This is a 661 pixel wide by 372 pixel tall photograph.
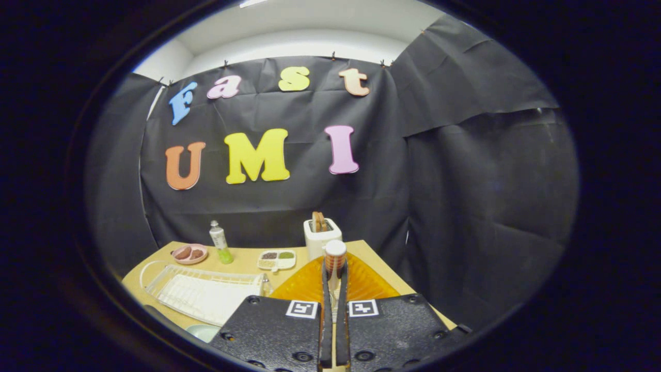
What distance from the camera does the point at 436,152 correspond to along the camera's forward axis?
700 millimetres

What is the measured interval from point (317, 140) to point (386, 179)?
46.7 centimetres

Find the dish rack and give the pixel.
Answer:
(201, 292)

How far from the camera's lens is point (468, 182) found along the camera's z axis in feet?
1.716

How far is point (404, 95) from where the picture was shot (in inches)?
32.28

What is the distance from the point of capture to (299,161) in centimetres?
82.7

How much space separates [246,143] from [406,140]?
3.056 ft

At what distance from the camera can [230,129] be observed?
0.698 metres

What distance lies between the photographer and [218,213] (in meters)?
0.713

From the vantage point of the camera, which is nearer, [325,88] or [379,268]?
[379,268]

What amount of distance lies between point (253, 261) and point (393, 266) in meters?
0.925

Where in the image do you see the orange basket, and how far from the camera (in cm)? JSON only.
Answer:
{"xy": [308, 284], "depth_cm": 9.2}

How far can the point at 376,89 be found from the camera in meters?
0.857

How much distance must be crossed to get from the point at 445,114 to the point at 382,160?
19.19 inches

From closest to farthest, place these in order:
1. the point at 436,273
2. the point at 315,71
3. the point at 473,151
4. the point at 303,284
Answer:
the point at 303,284 → the point at 473,151 → the point at 436,273 → the point at 315,71

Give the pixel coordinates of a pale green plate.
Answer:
(203,331)

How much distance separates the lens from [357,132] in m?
0.876

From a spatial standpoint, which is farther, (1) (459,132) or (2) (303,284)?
(1) (459,132)

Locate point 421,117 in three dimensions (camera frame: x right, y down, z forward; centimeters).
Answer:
(47.3, -46.6, 74.2)

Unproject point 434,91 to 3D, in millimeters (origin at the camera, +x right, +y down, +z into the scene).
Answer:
(505, -578, 577)
